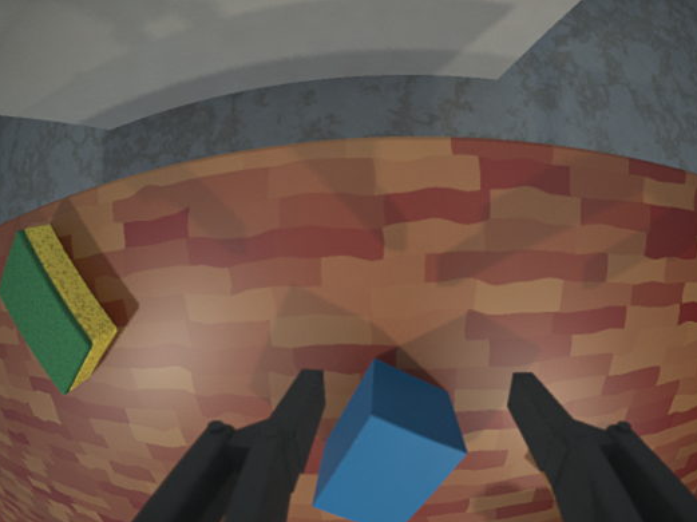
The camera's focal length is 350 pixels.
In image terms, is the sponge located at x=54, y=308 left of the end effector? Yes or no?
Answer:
Yes.
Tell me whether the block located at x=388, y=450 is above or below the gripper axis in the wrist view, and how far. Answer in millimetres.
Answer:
Down: 33 mm.
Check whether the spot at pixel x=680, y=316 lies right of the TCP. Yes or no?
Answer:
Yes.
